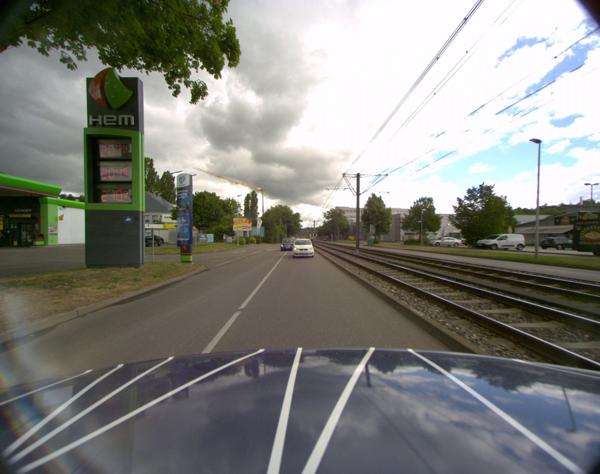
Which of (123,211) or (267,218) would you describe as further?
(267,218)

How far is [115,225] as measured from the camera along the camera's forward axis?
26.9 feet

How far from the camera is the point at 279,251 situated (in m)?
26.4

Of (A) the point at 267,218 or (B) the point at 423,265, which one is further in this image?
(A) the point at 267,218

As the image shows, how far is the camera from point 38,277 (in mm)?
7408

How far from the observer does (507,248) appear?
23957 mm

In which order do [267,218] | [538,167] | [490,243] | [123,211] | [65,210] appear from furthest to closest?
1. [267,218]
2. [490,243]
3. [65,210]
4. [538,167]
5. [123,211]

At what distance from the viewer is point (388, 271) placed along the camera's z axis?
9.95 m

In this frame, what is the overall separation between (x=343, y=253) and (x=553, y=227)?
148 ft

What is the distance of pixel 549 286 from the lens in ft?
22.3

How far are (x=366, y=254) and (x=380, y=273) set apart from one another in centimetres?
1041

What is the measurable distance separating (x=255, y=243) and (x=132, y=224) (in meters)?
37.8

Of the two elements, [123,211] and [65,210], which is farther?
[65,210]

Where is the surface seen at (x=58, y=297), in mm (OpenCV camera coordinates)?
(-5786, 1452, 5113)

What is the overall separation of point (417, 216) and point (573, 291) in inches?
1397

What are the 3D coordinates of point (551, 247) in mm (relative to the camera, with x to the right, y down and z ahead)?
(33213, 1401, 28243)

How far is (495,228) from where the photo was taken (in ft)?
84.0

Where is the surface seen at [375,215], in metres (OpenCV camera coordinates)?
(16.64, -4.69, 47.05)

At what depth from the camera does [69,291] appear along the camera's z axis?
5472 millimetres

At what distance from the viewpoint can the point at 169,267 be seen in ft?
33.4

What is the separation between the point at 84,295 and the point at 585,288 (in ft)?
46.4

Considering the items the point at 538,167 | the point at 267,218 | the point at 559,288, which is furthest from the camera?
the point at 267,218

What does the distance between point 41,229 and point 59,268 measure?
46.4 feet
